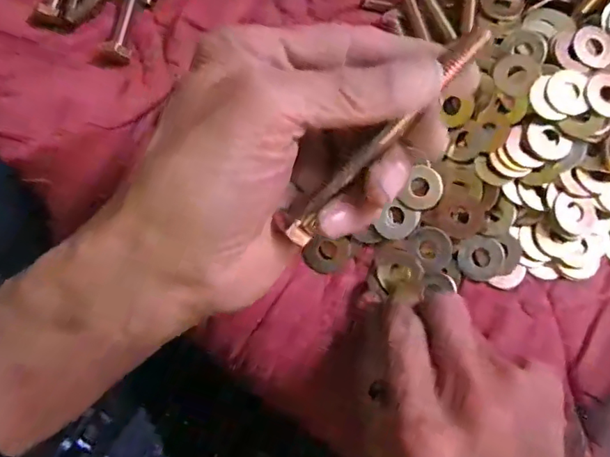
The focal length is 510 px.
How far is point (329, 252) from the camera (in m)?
0.284
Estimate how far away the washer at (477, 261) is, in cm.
27.9
